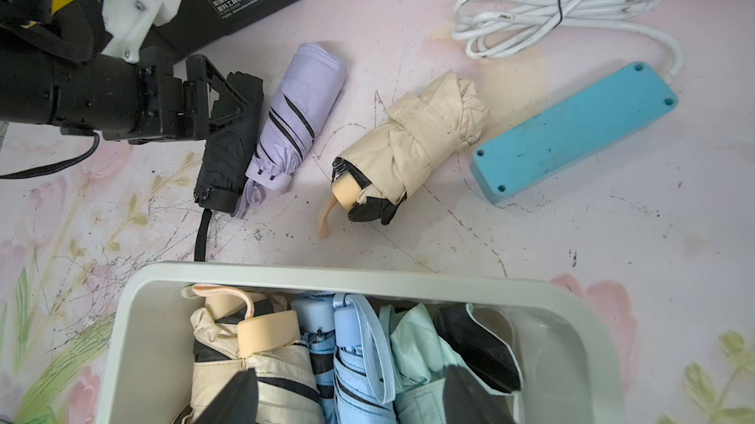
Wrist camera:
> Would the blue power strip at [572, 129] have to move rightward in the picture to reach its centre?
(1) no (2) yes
1
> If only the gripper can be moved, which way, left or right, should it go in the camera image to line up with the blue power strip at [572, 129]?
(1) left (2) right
2
